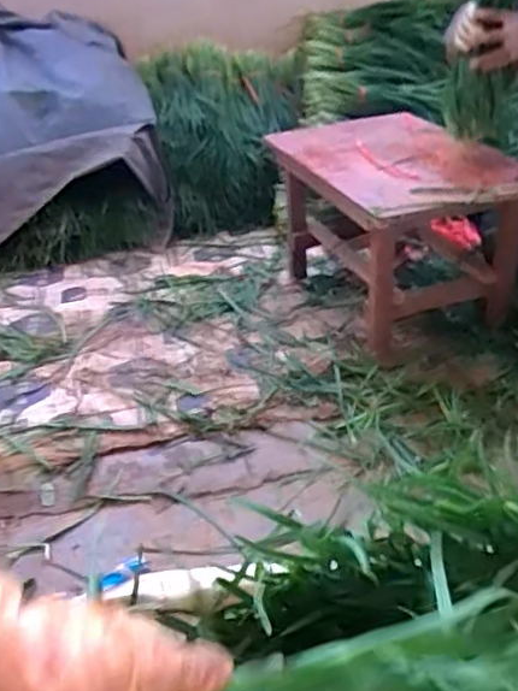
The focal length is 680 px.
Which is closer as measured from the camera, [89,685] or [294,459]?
[89,685]

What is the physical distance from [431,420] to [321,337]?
282 millimetres

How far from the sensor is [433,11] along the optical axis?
1799mm

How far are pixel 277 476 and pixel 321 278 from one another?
594 mm

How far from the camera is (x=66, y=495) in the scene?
1.113m

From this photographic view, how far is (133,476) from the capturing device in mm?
1139

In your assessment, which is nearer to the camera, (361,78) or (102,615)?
(102,615)

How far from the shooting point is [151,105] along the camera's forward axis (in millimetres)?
1735

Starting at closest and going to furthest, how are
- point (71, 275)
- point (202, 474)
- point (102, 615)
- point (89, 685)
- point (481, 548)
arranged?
1. point (89, 685)
2. point (102, 615)
3. point (481, 548)
4. point (202, 474)
5. point (71, 275)

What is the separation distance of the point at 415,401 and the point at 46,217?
1000mm

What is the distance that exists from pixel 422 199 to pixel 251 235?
710 millimetres

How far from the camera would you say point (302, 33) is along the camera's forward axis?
1935 mm

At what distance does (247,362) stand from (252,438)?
0.191 meters

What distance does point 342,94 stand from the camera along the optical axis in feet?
5.696

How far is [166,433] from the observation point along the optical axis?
3.933ft

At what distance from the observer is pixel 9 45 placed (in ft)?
5.609

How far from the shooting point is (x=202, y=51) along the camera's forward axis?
74.10 inches

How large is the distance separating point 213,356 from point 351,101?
0.792 metres

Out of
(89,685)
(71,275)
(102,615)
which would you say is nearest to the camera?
(89,685)

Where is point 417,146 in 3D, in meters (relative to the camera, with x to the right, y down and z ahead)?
(0.305, -0.383, 1.338)

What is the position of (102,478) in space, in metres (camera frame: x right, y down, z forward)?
(-0.265, 0.227, 1.133)

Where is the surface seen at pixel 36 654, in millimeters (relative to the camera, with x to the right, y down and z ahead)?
(-86, 120, 255)

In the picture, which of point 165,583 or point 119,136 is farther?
point 119,136
